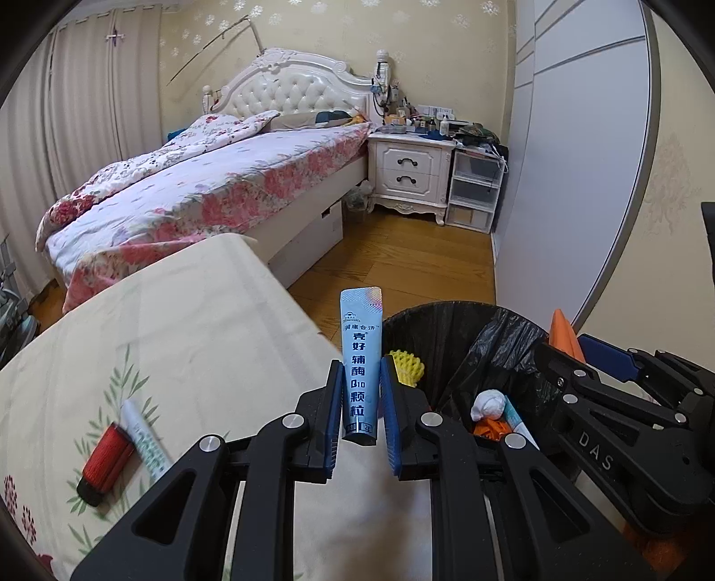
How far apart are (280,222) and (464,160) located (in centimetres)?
119.1

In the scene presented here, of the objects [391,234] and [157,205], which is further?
[391,234]

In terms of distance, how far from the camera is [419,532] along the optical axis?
3.97 inches

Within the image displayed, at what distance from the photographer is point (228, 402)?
0.520 ft

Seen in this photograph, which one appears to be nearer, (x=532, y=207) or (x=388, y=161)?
(x=532, y=207)

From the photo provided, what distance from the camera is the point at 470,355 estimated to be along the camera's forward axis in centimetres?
31.7

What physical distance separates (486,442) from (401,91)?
7.138ft

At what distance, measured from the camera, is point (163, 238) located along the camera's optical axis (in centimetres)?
51.0

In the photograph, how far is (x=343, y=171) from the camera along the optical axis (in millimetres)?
1366

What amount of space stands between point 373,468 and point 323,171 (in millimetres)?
1247

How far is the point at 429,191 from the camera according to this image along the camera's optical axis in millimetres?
1611

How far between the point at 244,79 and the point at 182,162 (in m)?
1.408

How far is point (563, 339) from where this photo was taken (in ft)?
0.451

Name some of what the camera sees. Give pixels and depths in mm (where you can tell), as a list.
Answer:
- cream floral cloth [179, 340]: 196 mm
- light blue sachet [361, 353]: 119 mm
- white wad [488, 400]: 285 mm
- white nightstand [411, 174]: 1569 mm
- white-green tube [143, 438]
- black-lined trash bin [452, 313]: 333 mm

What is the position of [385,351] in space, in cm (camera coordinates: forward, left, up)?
(31.6, -2.8, -5.9)

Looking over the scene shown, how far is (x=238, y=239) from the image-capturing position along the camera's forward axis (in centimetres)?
32.0

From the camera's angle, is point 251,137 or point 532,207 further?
point 251,137

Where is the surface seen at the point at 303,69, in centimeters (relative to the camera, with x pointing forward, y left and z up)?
(155.5, 45.8, 182.4)
